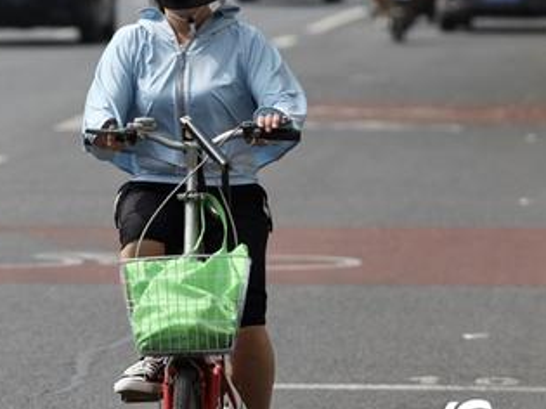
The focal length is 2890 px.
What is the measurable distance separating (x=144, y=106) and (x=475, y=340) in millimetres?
3744

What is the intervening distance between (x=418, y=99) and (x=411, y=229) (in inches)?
405

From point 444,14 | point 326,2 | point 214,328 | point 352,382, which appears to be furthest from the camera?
point 326,2

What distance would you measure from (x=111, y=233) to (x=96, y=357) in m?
4.15

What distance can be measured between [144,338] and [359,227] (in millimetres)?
8196

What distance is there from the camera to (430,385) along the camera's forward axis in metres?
9.64

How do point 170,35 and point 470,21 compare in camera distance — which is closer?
point 170,35

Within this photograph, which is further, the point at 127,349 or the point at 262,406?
the point at 127,349

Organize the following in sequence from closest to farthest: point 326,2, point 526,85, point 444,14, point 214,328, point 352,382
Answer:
point 214,328 → point 352,382 → point 526,85 → point 444,14 → point 326,2

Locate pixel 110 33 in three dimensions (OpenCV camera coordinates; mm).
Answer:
(-2068, -2168, 36667)

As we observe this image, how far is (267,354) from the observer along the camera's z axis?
7227 millimetres

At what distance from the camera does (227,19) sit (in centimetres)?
723

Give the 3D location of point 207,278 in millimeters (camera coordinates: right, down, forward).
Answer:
(-148, 165, 6483)

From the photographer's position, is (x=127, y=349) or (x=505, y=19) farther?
(x=505, y=19)

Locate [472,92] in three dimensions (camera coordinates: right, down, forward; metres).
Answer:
(1.76, -0.99, 25.65)

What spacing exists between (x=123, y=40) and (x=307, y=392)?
258 cm

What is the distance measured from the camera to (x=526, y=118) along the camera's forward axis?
22.6 meters

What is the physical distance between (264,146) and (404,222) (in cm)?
778

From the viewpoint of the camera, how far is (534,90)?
2576 centimetres

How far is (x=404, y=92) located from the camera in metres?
25.7

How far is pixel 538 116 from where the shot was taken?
22722 millimetres

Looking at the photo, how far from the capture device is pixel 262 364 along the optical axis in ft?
23.6

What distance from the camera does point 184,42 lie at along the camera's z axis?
7.22m
